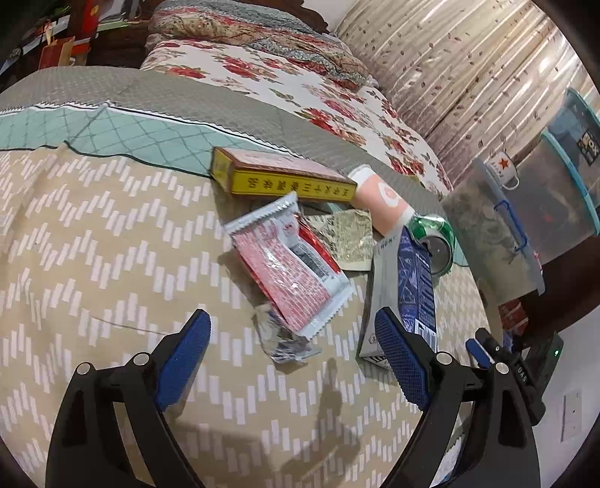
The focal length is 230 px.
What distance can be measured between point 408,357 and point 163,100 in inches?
13.28

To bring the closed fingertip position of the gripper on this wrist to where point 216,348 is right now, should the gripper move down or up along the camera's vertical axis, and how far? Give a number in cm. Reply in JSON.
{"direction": "down", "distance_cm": 2.0}

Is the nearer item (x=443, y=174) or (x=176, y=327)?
(x=176, y=327)

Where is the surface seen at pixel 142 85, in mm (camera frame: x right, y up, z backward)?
(-212, 233, -203)

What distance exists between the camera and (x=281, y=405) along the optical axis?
4.60 inches

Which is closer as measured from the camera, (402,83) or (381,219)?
(381,219)

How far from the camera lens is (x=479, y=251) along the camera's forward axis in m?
0.540

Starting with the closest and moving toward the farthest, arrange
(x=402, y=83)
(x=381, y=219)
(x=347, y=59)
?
(x=381, y=219)
(x=347, y=59)
(x=402, y=83)

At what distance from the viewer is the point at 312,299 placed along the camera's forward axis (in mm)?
139

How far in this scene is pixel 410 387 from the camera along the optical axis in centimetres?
6.8

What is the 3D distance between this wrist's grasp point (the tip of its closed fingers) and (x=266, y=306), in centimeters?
2.1

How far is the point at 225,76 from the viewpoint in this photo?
49.7 cm

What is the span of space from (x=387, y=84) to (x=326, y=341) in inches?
72.08

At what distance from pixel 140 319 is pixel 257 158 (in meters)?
0.131

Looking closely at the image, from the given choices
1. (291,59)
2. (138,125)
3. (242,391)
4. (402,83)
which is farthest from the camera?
(402,83)

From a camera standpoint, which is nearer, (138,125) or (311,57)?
(138,125)

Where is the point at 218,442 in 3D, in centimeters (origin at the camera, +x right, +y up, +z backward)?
(-4.1, -10.3, -8.8)

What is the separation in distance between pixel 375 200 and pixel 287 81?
0.760 metres

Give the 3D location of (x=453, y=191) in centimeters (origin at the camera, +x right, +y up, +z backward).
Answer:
(52.8, 20.0, -61.0)

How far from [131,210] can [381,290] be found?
20.0cm

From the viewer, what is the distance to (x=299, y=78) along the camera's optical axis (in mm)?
803

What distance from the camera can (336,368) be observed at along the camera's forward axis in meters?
0.149

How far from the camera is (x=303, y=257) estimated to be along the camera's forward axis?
0.152m

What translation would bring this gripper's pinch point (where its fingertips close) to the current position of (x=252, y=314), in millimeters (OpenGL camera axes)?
(-26, -4, -8)

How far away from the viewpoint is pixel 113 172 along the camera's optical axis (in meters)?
0.129

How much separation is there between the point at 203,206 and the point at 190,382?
12.0cm

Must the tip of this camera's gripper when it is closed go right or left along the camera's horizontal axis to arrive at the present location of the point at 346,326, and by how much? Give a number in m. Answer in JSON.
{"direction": "right", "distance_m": 0.041}
